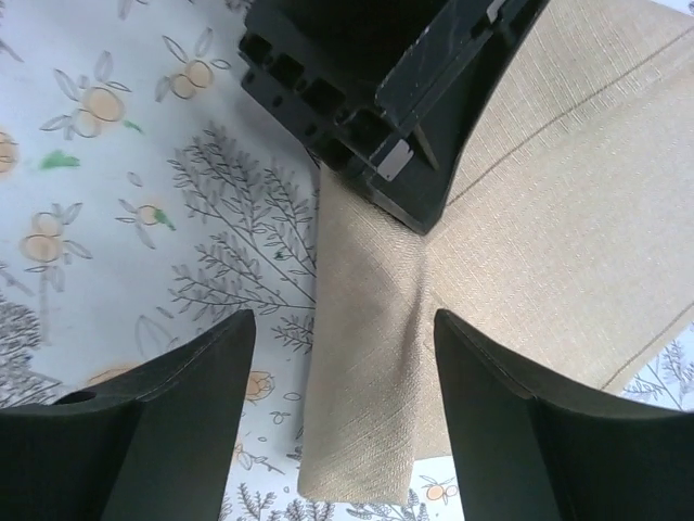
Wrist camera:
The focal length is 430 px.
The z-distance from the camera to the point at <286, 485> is 22.6 cm.
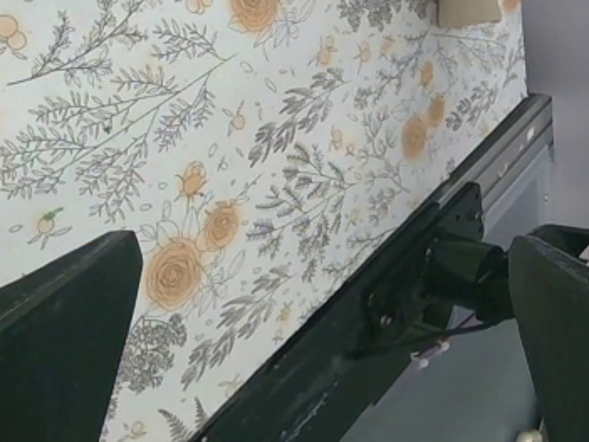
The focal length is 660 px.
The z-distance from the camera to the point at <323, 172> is 47.4 cm.
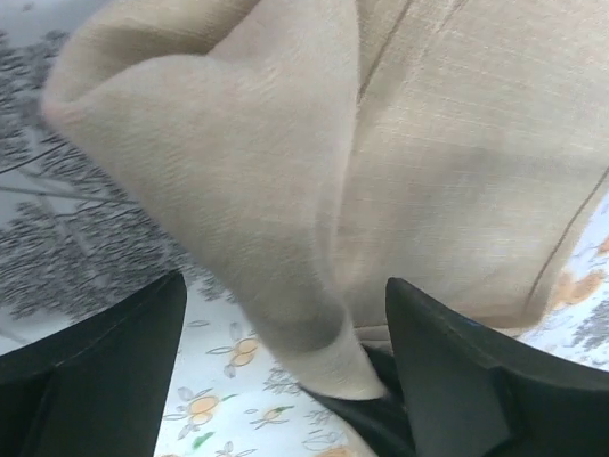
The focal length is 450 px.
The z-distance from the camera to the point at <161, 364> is 12.3 cm.
